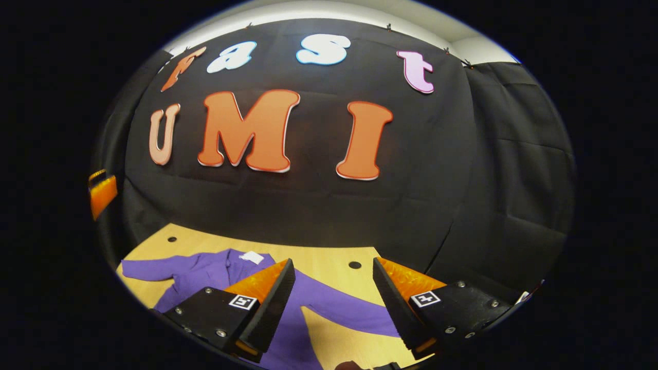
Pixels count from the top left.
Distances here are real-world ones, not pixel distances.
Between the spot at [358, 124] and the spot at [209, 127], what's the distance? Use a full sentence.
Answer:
From the spot at [358, 124] to the spot at [209, 127] it is 0.492 m.
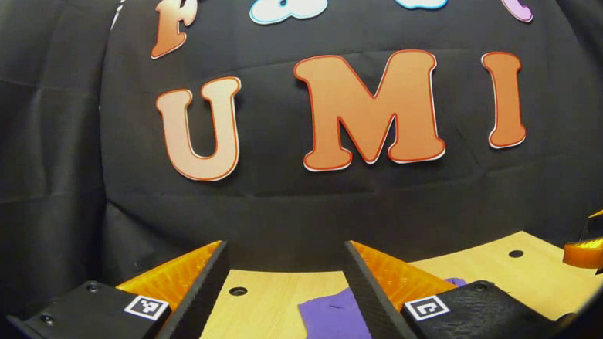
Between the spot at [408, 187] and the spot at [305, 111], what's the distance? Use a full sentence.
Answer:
From the spot at [408, 187] to the spot at [305, 111] it is 0.344 m.
